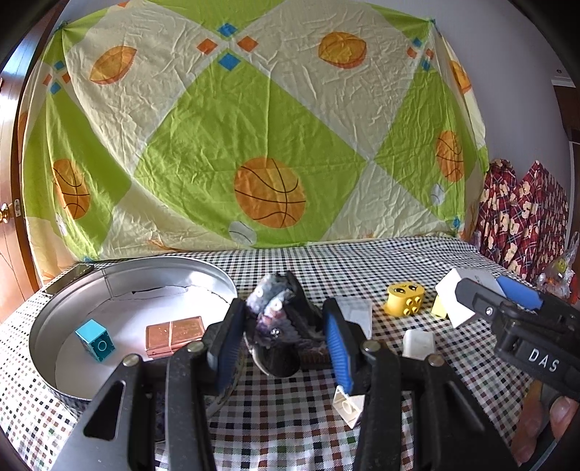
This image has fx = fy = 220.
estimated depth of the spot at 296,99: 16.4 inches
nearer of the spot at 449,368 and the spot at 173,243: the spot at 449,368
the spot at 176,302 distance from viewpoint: 11.2 inches
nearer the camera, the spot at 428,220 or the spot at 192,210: the spot at 192,210
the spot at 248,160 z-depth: 17.2 inches
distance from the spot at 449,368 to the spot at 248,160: 18.0 inches
